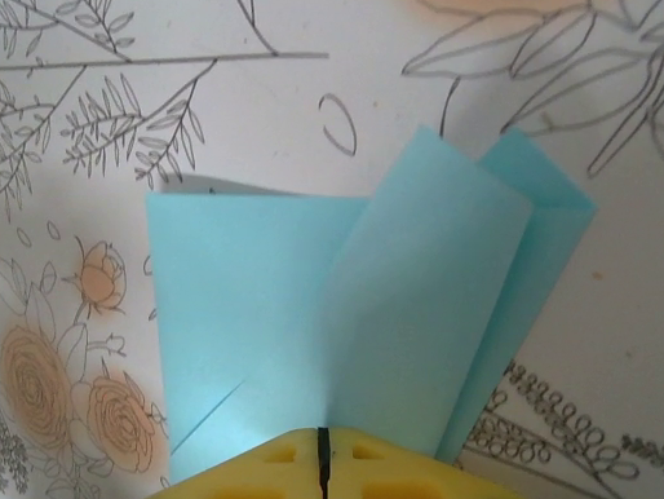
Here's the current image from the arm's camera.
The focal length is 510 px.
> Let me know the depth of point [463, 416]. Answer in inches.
3.2 in or so.
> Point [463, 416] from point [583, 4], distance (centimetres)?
Roughly 6.0 cm in a straight line.
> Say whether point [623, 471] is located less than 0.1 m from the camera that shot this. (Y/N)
Y
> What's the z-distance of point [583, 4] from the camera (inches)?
Its depth is about 2.5 in.
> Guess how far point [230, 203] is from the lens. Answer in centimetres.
Approximately 9.6 cm.
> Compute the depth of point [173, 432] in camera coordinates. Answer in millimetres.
It's 118 mm away.
